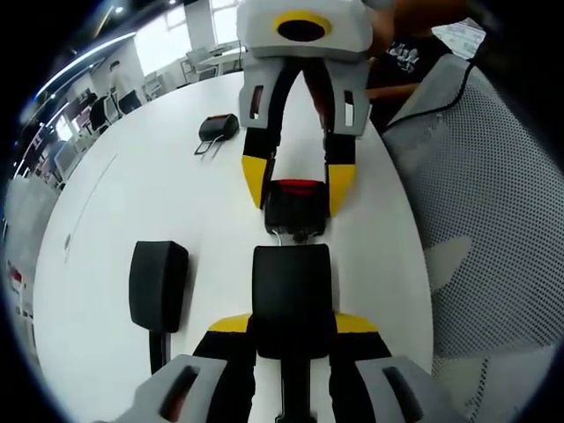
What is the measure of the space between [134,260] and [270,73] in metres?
0.18

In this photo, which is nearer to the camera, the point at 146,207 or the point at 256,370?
the point at 256,370

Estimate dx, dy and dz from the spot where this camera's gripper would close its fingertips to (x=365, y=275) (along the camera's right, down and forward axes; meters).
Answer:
(0.055, -0.018, 0.021)

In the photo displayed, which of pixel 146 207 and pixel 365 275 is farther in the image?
pixel 146 207

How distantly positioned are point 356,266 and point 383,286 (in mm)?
29

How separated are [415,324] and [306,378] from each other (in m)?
0.10

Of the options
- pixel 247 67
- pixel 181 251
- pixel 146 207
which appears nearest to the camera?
pixel 247 67

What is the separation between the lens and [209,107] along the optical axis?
313 mm

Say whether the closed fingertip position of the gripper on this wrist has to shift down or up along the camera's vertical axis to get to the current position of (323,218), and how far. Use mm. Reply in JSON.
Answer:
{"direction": "up", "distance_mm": 62}

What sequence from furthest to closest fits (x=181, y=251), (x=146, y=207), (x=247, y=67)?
(x=146, y=207) → (x=181, y=251) → (x=247, y=67)

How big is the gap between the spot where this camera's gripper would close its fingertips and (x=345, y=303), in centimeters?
3.8

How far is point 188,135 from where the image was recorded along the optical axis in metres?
0.26

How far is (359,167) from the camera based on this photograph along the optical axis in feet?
0.64

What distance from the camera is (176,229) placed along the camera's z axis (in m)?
0.16

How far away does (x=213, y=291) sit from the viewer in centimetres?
13.4

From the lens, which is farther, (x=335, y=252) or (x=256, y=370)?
(x=335, y=252)

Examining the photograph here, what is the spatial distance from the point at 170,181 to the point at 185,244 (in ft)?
0.34

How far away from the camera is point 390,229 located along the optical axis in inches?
6.11

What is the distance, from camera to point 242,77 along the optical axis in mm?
431

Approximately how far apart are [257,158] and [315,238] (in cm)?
7.9

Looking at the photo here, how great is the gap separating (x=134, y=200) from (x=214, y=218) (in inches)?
5.87

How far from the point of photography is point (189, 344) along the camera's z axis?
110mm

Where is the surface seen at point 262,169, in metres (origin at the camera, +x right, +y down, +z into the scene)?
(-0.023, -0.042, 0.138)

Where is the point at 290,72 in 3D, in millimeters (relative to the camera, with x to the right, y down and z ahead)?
(-1, -116, 109)

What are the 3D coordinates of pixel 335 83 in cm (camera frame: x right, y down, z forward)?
(3.0, -9.8, 10.0)

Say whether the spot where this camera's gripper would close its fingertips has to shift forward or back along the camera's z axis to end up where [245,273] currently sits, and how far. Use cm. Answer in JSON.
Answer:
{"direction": "forward", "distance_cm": 2.5}

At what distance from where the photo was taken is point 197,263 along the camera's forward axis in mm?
146
